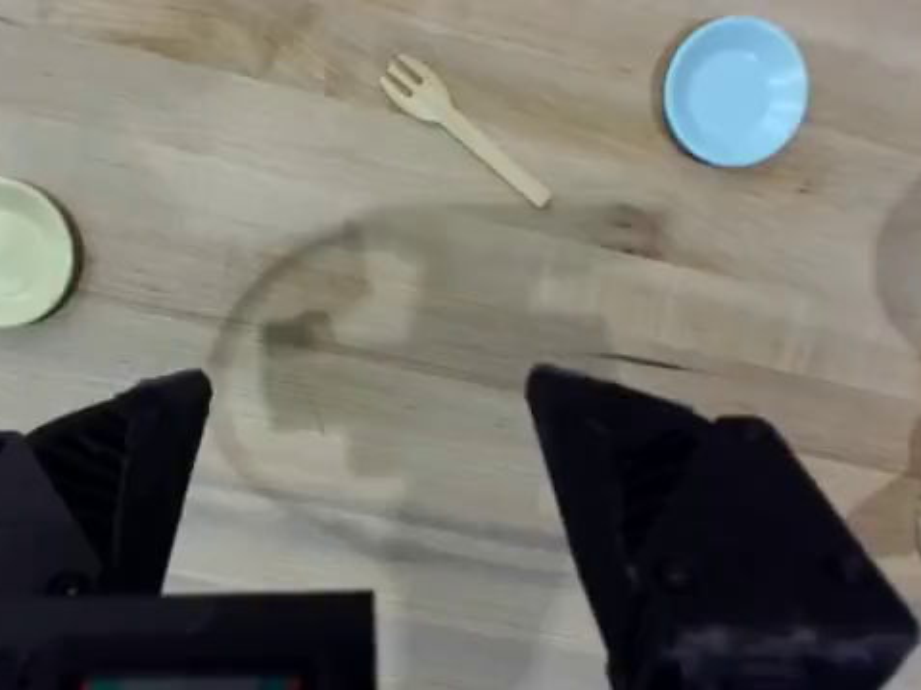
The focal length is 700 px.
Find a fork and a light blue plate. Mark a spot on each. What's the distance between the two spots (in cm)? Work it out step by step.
Fork: pixel (413, 85), depth: about 37.9 cm
Light blue plate: pixel (735, 75), depth: about 38.9 cm
Offset across the image: about 18.0 cm
Depth offset = 38.9 - 37.9 = 1.0 cm
Distance = sqrt(offset across the image^2 + depth offset^2) = sqrt(18.0^2 + 1.0^2) = 18.0 cm
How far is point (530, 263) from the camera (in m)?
0.398
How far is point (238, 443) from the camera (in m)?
0.400
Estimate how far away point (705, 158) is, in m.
0.386
